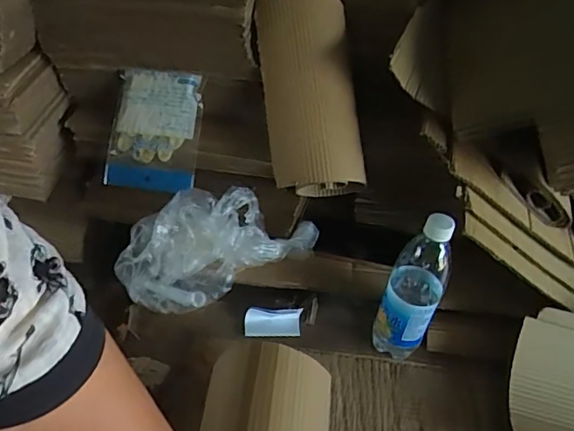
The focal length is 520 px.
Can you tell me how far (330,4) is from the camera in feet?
2.47

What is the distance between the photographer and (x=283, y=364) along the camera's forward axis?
594 mm

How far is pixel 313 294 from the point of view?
0.76 metres

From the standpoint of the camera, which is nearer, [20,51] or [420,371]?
[420,371]

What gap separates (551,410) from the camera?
0.67m

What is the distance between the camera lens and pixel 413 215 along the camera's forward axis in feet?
2.58

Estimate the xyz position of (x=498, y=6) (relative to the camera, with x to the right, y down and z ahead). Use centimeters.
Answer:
(32.2, -31.8, 79.6)

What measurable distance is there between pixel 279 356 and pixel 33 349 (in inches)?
13.22

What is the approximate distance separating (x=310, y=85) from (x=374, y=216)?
223 millimetres

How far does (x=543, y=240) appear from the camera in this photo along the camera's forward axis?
29.04 inches

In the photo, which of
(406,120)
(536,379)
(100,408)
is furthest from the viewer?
(406,120)

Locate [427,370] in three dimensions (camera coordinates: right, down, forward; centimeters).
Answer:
(19.2, 21.1, 71.4)

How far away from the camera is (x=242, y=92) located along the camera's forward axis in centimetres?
75.6

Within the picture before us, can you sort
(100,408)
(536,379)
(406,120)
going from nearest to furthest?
(100,408)
(536,379)
(406,120)

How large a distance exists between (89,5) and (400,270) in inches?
23.10

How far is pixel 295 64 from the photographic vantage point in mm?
796

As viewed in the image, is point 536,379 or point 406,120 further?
point 406,120

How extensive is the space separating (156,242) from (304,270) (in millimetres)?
218

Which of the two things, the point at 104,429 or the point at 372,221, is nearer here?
the point at 104,429

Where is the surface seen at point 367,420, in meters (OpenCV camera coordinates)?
(0.100, 0.255, 0.649)

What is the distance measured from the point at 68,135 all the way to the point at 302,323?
45.7 centimetres

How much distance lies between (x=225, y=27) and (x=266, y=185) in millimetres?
228

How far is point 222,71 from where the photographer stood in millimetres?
749
